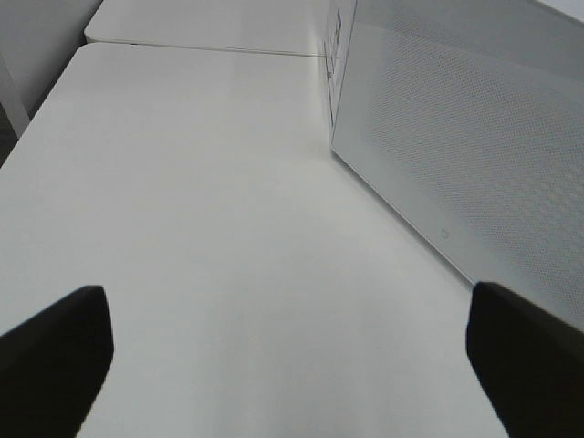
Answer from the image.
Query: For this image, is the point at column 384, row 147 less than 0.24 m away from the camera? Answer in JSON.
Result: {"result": false}
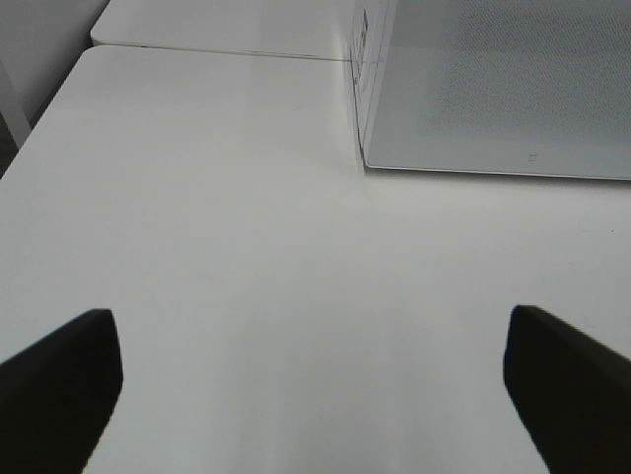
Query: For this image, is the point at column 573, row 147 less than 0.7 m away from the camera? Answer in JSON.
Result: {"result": true}
